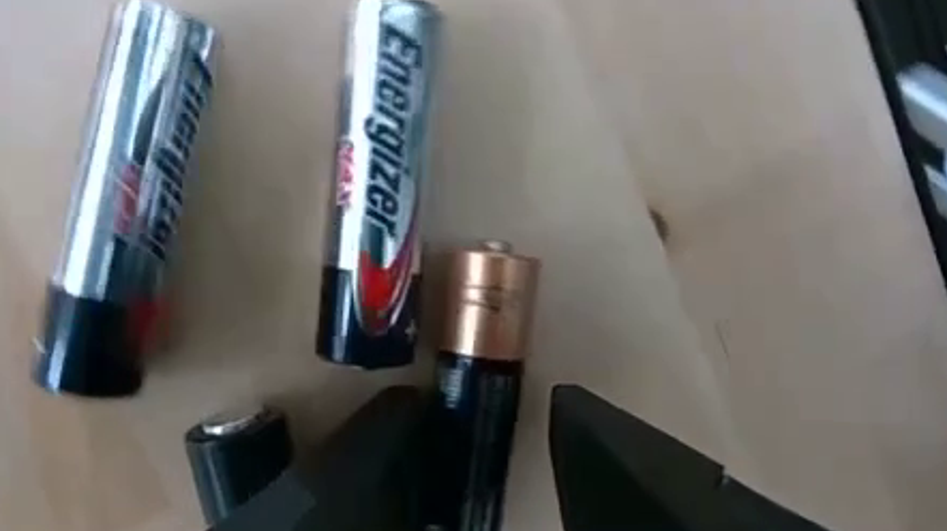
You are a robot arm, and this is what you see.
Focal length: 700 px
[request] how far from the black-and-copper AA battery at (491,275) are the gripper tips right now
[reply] 0.027 meters.
